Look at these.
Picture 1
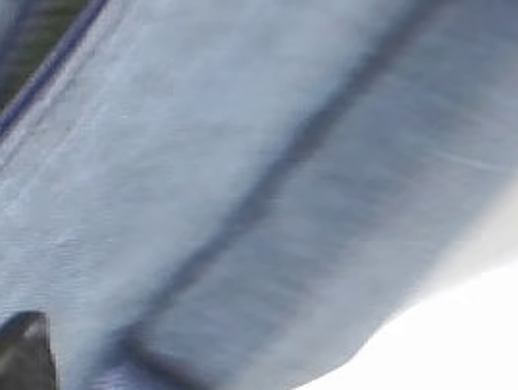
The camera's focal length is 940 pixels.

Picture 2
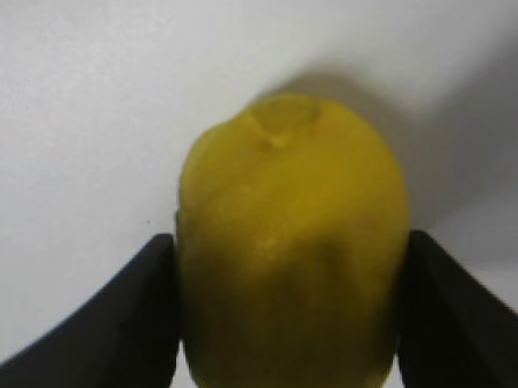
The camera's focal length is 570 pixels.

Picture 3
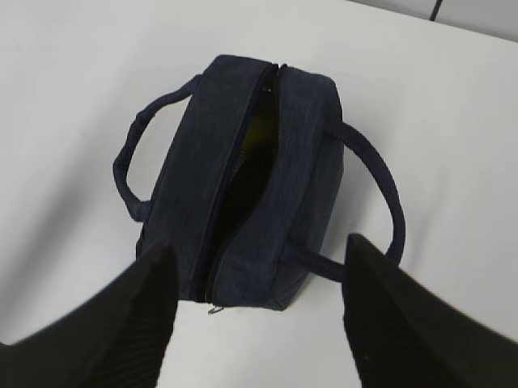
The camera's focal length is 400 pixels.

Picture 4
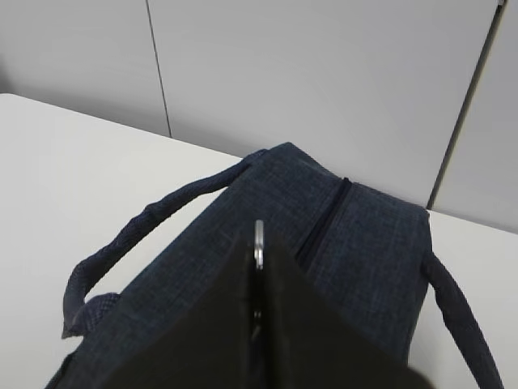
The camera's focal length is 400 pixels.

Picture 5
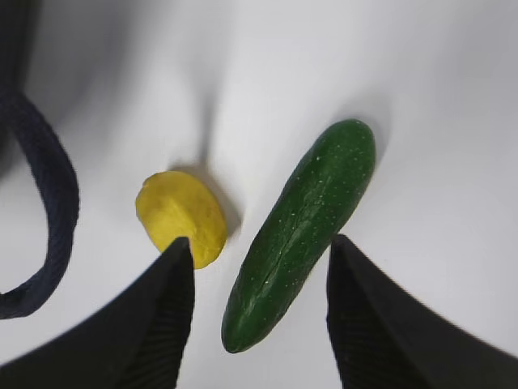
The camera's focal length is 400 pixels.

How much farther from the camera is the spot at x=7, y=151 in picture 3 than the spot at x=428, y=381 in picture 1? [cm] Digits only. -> 26.2
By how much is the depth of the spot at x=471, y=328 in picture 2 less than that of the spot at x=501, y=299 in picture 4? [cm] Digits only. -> 30.9
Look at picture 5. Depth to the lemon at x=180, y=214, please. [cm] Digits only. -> 24.1
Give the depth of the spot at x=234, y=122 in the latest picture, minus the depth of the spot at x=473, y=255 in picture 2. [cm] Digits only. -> 13.0
